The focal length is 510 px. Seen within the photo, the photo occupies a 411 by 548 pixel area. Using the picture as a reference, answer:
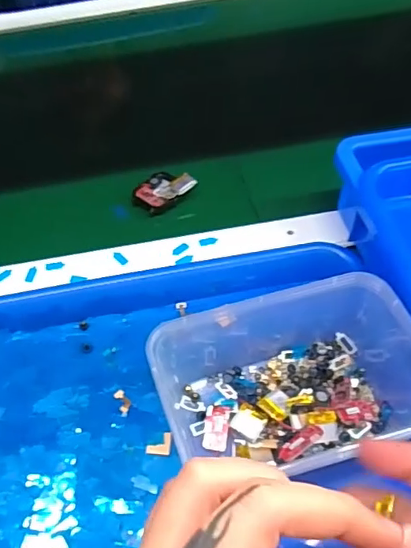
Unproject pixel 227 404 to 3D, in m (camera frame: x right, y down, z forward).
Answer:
(0.015, 0.090, 0.342)

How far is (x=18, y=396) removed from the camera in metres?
0.341

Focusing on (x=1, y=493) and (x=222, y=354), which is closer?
(x=1, y=493)

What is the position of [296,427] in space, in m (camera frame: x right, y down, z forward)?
(0.059, 0.102, 0.334)

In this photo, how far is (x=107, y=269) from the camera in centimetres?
42.8

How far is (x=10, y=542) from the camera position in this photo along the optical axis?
0.283m

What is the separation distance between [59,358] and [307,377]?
0.178m

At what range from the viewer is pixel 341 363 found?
1.191 feet

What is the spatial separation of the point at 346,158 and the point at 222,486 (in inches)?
12.85

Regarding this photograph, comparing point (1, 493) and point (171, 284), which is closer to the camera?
point (1, 493)

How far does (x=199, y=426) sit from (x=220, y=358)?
0.055 metres

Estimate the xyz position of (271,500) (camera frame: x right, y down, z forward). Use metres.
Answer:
(0.019, 0.066, 0.144)

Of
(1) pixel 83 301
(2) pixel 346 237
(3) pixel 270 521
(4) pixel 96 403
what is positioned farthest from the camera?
(2) pixel 346 237

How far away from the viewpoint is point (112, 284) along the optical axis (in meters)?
0.385

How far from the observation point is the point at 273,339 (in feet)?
1.251

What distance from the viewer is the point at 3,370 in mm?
354

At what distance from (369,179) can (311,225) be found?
0.071 m

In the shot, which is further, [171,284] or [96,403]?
[171,284]

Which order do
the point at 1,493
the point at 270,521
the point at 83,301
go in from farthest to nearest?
1. the point at 83,301
2. the point at 1,493
3. the point at 270,521

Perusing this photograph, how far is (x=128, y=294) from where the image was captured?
390mm

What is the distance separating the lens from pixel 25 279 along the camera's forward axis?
0.419 meters

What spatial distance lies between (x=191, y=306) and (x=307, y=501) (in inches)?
10.28

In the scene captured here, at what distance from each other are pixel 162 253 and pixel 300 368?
154 millimetres
